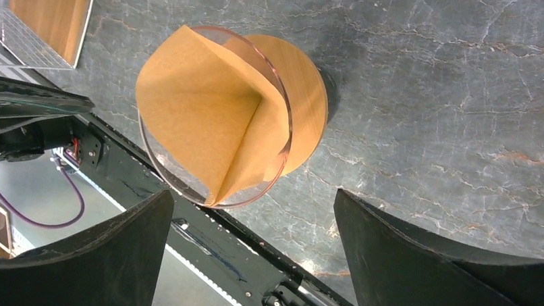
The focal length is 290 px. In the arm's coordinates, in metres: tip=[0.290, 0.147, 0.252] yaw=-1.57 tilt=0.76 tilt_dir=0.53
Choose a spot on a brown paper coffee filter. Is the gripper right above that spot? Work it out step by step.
Brown paper coffee filter: at (210, 105)
Spot straight below the gripper: (274, 180)
Offset right in the image ~ -0.067 m
Offset up in the image ~ 0.042 m
Image right, in the arm's axes = (cos(yaw), sin(yaw)) = (cos(-1.57), sin(-1.57)) = (0.001, -1.000)
Image up, in the arm's axes = (-sin(yaw), cos(yaw)) = (1.000, 0.001)
Move = offset right * image right + offset up * image up = -0.067 * (0.001, -1.000) + 0.042 * (1.000, 0.001) = (0.042, 0.067) m
New position = tip + move = (0.290, 0.147) + (0.042, 0.067) = (0.332, 0.214) m
Distance to move = sqrt(0.042**2 + 0.067**2) = 0.079 m
Lined up (within 0.02 m)? 0.079 >= 0.02, so no
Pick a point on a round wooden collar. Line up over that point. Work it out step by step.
Round wooden collar: at (296, 70)
Spot straight below the gripper: (274, 180)
Offset right in the image ~ -0.009 m, after correcting for the viewing angle (in raw pixels, the point is right of the landing spot)
Offset up in the image ~ 0.067 m
Image right, in the arm's axes = (cos(yaw), sin(yaw)) = (cos(-1.57), sin(-1.57)) = (0.001, -1.000)
Image up, in the arm's axes = (-sin(yaw), cos(yaw)) = (1.000, 0.001)
Move = offset right * image right + offset up * image up = -0.009 * (0.001, -1.000) + 0.067 * (1.000, 0.001) = (0.067, 0.009) m
New position = tip + move = (0.290, 0.147) + (0.067, 0.009) = (0.357, 0.156) m
Distance to move = sqrt(0.067**2 + 0.009**2) = 0.068 m
Already lined up (within 0.02 m)? 0.068 >= 0.02, so no
